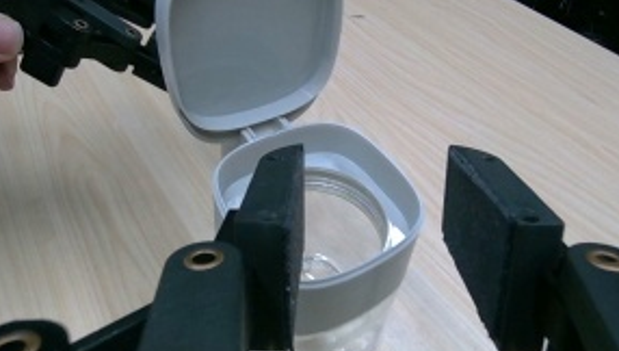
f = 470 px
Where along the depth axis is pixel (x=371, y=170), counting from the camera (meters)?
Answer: Approx. 0.208 meters
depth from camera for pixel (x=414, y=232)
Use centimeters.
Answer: Approx. 17.4 centimeters
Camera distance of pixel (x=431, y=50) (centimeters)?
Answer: Approx. 46.4 centimeters
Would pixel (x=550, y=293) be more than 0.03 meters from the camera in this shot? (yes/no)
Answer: Yes
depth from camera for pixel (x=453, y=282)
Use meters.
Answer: Approx. 0.281 meters
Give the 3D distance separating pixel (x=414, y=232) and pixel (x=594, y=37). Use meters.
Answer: Approx. 1.862 meters
